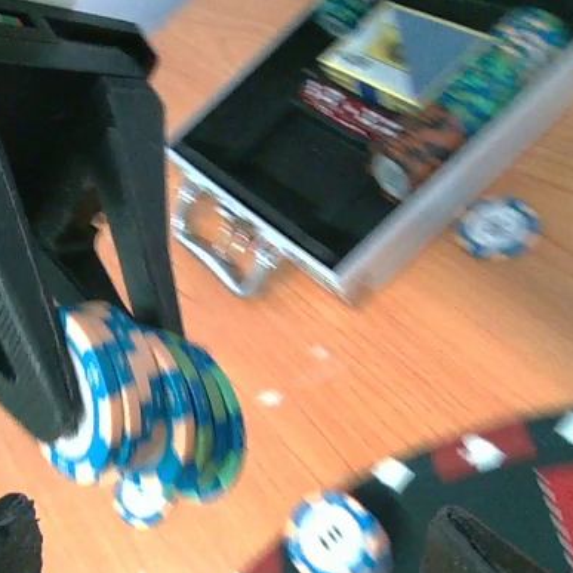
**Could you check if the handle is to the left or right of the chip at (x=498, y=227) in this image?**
left

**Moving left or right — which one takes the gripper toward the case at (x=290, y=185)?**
right

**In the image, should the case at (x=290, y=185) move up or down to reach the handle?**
down

